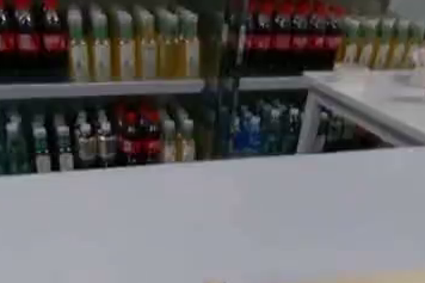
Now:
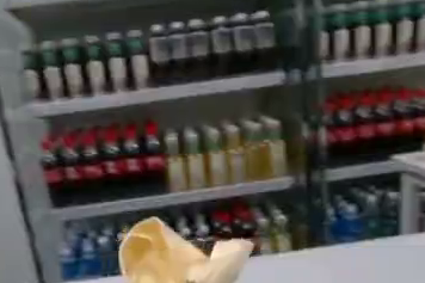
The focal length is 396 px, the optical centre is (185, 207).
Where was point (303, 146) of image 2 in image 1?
[220, 48]
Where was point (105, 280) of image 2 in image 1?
[1, 180]
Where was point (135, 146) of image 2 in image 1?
[28, 18]
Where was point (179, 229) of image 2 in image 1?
[79, 125]
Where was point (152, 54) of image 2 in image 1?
out of view
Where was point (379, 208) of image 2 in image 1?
[280, 123]
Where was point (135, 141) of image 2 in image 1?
[29, 12]
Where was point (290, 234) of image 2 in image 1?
[195, 141]
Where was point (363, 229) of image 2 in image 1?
[262, 142]
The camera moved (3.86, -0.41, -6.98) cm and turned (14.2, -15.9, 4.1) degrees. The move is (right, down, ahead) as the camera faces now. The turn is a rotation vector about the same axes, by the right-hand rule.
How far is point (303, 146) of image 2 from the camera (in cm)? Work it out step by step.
Same point in image 1: (220, 48)
Lens distortion: small
Corrected for the turn = (220, 48) rotated by (-14.2, 15.9, -4.1) degrees = (322, 142)
Disparity in x = 322 - 303 = 19 px
Pixels from centre = 322 - 185 = 137 px
Depth = (focal length · move right - pixels from centre · move ahead) / disparity = (396 · 3.86 - 137 · (-6.98)) / 19 = (1528.56 - (-956.26)) / 19 = 2484.82 / 19 = 130.8 cm
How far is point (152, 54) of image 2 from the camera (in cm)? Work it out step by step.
Same point in image 1: out of view, so can't triangulate
Depth by eye ≈ 130.3 cm
